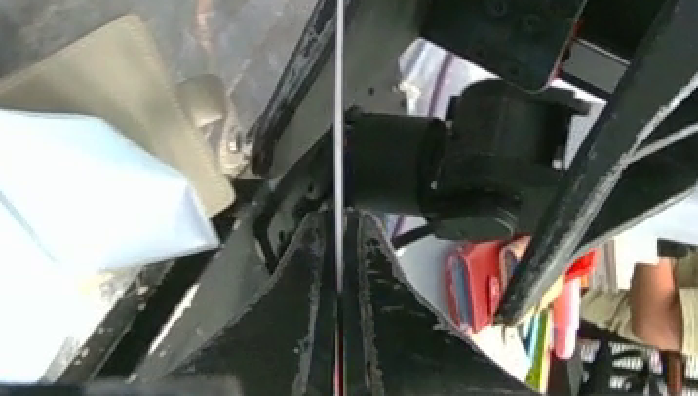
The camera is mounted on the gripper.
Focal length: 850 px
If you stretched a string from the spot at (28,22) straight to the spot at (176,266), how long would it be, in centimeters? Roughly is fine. 14
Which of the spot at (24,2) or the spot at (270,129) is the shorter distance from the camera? spot at (270,129)
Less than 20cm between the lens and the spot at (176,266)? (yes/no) no
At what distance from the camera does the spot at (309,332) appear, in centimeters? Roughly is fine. 9
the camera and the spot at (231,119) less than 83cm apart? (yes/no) yes
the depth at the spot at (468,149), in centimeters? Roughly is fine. 47
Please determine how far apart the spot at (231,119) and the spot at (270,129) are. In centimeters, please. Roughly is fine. 18
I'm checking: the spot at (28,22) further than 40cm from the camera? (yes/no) no
